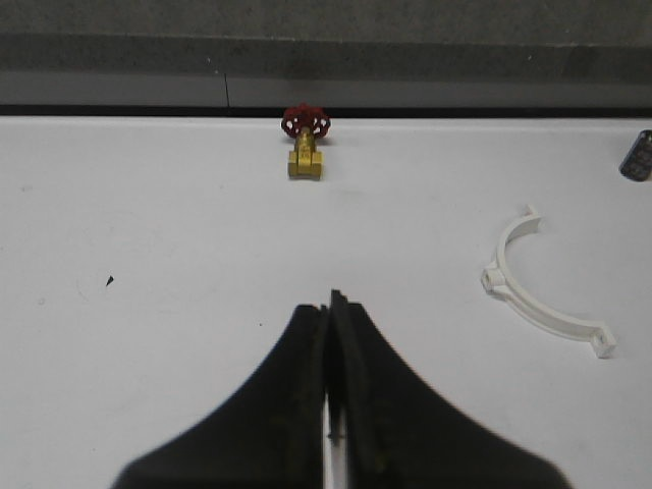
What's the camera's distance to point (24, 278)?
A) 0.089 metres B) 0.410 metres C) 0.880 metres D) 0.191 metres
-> B
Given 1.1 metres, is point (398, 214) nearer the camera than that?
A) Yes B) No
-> A
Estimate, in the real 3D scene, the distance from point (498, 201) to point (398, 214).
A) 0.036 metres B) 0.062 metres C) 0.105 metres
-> C
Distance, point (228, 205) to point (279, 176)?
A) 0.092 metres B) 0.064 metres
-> B
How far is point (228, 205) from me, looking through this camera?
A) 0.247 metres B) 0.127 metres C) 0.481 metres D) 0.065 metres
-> C
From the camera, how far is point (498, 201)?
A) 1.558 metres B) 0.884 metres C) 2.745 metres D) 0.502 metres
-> D
